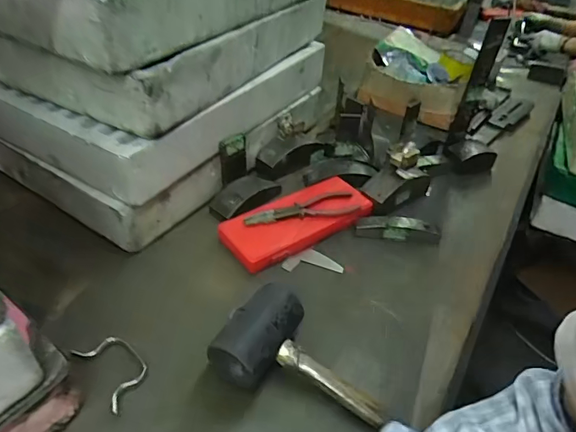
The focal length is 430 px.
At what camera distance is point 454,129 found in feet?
3.075

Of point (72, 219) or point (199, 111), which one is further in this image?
point (72, 219)

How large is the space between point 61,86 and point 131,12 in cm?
18.0

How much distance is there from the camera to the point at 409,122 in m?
0.916

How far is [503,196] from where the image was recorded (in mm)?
854

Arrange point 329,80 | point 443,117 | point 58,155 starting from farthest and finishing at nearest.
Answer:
point 329,80, point 443,117, point 58,155

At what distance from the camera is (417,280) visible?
0.662 m

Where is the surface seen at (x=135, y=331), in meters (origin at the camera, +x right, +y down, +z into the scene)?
(-0.196, 0.149, 0.552)

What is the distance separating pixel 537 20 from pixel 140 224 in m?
1.814

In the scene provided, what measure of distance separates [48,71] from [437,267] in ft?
2.063

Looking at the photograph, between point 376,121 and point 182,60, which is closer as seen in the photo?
point 182,60

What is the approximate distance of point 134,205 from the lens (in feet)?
1.935

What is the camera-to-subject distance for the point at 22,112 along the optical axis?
60.1 cm

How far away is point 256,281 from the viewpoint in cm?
61.0

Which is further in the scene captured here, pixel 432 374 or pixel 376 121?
pixel 376 121

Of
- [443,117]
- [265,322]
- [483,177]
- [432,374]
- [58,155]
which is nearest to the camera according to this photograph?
[265,322]

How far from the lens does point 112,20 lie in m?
0.454

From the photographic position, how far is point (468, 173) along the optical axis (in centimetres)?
90.1

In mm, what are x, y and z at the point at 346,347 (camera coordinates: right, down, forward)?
(77, 172, 559)

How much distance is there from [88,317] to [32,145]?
0.280 m

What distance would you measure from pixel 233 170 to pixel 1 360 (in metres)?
0.470

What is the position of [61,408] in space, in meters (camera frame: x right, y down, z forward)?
(-0.228, 0.194, 0.432)

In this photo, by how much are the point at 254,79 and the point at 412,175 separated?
329 mm
